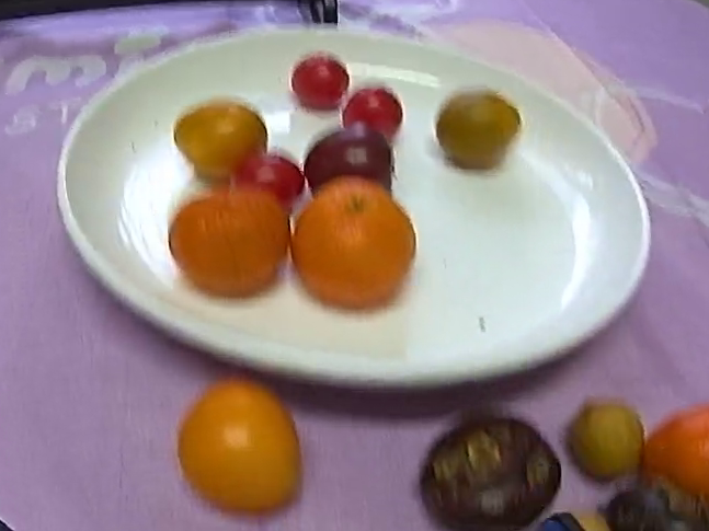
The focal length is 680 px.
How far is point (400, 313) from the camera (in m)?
0.249
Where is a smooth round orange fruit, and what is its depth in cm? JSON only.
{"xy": [229, 234], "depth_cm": 23.0}
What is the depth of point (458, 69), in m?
0.347
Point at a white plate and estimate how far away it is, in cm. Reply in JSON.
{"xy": [534, 250], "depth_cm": 27.5}
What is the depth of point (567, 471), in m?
0.212
